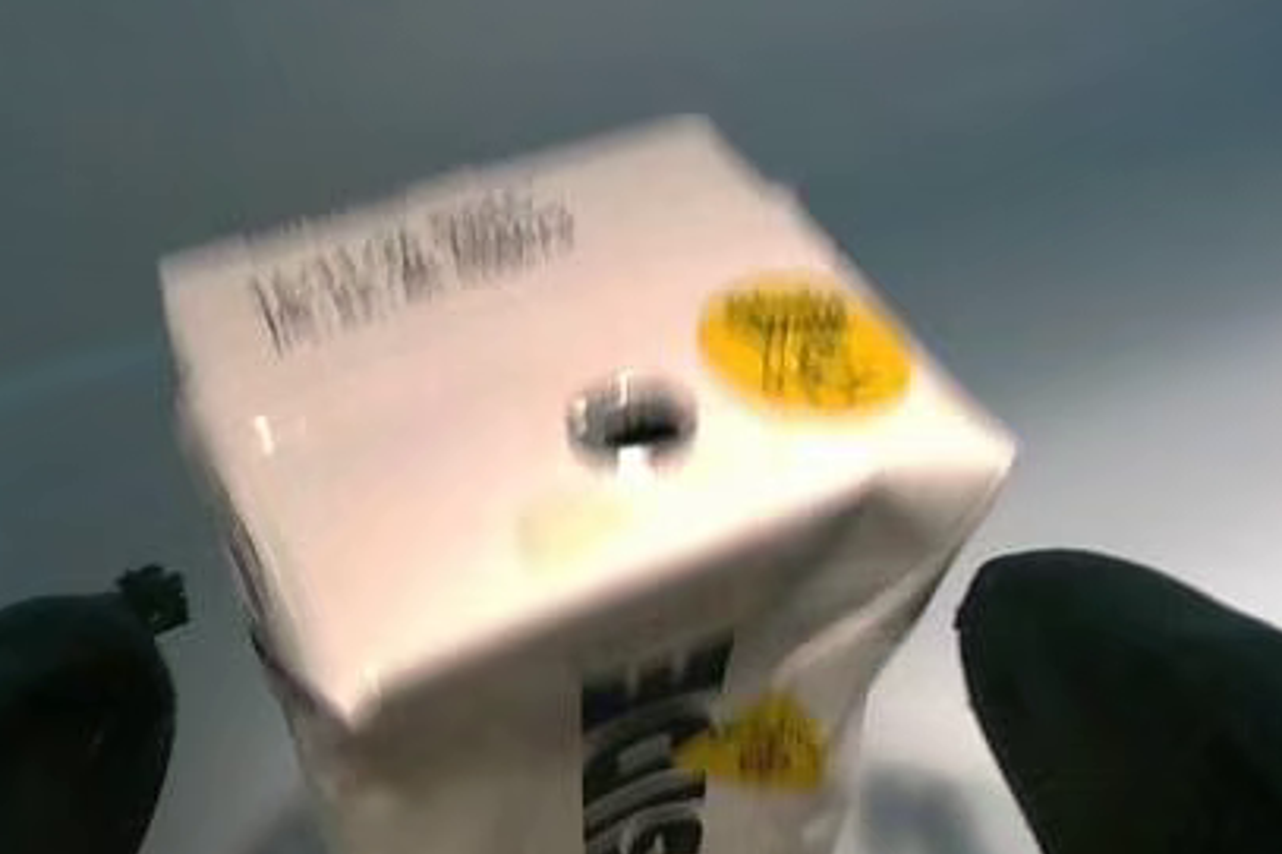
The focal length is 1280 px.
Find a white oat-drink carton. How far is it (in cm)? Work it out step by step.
Location: (590, 467)
Edge pixels: (291, 719), (998, 480)
Apparent size = sqrt((998 - 291)^2 + (719 - 480)^2) = 746 px
Real size: about 4.6 cm
Depth = focal length * real size / apparent size = 1280 * 4.6 / 746 = 7.9 cm
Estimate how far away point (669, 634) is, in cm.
7.9
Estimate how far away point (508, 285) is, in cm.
9.3
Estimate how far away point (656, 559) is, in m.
0.07
